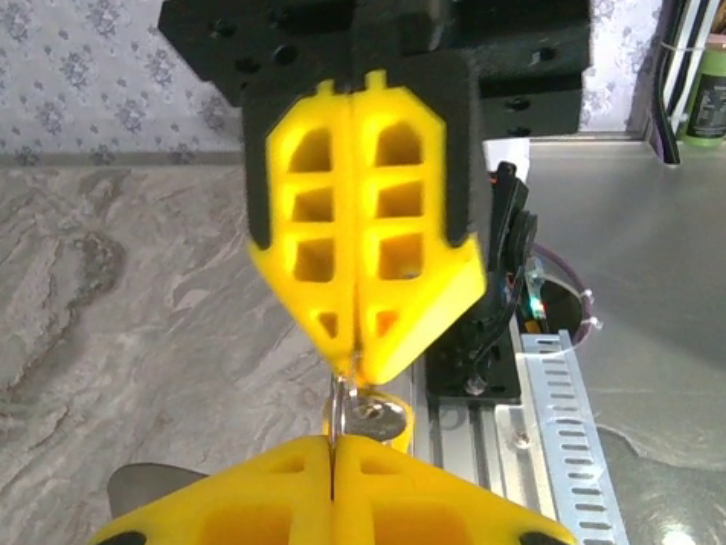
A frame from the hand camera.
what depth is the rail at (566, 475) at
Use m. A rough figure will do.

0.42 meters

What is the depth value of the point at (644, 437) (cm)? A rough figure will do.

44 centimeters

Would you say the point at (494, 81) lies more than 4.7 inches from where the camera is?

yes

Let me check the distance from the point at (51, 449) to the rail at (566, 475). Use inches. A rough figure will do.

14 inches

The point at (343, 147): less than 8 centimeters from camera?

no

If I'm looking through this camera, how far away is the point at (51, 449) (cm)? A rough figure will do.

43 centimeters

